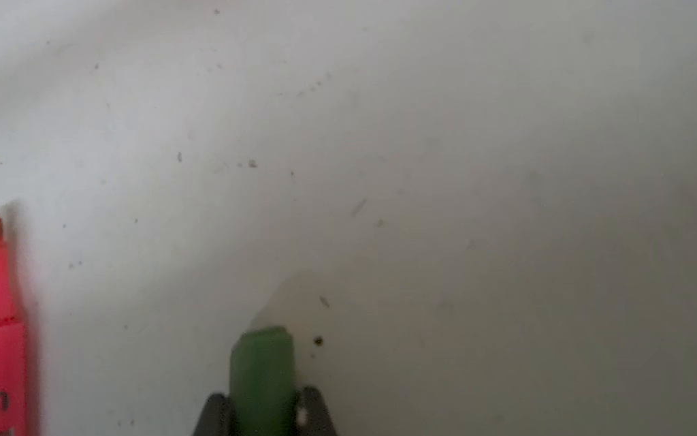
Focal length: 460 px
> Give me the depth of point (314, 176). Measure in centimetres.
10.3 centimetres
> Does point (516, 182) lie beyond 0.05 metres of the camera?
Yes
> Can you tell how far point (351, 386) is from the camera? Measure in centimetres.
10.2 centimetres
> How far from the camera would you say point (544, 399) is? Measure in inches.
3.9 inches
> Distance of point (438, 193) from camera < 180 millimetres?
Yes
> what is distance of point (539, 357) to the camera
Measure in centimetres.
9.9 centimetres
